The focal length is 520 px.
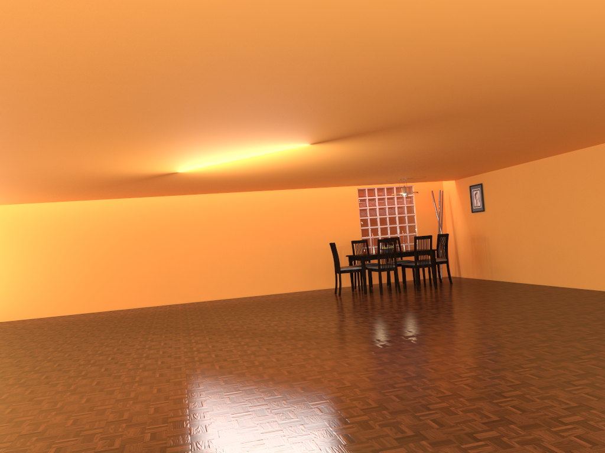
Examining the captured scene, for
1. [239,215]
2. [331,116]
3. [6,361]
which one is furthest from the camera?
[239,215]

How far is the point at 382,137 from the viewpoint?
4.55 m

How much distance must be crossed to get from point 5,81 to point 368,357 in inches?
110

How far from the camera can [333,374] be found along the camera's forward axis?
11.0ft

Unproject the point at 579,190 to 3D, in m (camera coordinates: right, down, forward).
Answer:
(3.40, -0.45, 6.43)

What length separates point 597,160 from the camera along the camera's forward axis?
241 inches

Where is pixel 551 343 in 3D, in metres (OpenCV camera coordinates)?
(1.78, 0.84, 3.74)

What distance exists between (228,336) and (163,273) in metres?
3.71

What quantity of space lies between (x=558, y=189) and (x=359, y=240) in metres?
3.14

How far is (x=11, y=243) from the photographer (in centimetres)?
793

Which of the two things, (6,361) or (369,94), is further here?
(6,361)

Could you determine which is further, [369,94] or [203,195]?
[203,195]

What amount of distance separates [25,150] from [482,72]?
10.8ft

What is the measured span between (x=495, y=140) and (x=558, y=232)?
234cm

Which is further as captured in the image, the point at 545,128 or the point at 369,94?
the point at 545,128

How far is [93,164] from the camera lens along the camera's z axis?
4812 millimetres

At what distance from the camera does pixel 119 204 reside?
328 inches

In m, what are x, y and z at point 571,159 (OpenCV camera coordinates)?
(3.35, -0.84, 6.53)

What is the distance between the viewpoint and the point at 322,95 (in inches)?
121

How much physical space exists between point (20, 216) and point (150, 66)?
6.68 meters

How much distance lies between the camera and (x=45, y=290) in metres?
8.02

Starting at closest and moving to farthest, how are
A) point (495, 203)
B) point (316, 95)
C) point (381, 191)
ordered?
point (316, 95) → point (495, 203) → point (381, 191)

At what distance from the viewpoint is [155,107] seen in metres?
3.04
